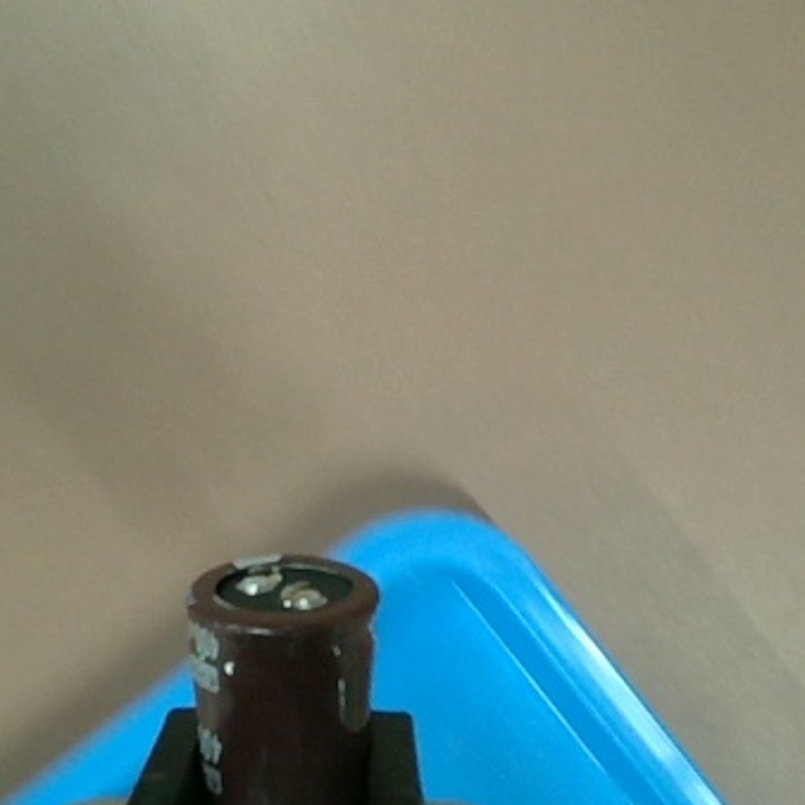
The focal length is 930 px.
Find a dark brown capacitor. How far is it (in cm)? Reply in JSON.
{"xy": [284, 679], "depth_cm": 13.2}
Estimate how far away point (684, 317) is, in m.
0.29
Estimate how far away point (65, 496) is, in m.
0.31
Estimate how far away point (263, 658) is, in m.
0.13
